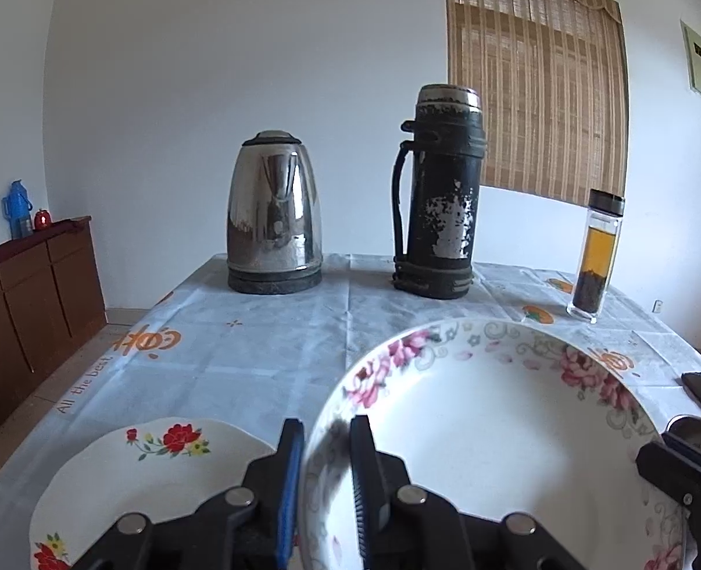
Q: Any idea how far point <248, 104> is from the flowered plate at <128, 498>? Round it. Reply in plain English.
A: Just about 186 centimetres.
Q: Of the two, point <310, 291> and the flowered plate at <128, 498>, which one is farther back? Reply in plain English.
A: Point <310, 291>.
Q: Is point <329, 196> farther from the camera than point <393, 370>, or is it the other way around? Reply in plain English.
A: Point <329, 196> is further away.
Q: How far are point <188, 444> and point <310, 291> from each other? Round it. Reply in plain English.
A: It's about 35 centimetres.
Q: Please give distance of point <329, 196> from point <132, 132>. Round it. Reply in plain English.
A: Roughly 125 centimetres in a straight line.
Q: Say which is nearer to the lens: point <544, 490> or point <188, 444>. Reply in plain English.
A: It looks like point <544, 490> is nearer.
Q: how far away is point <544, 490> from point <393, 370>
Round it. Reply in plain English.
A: approx 9 centimetres
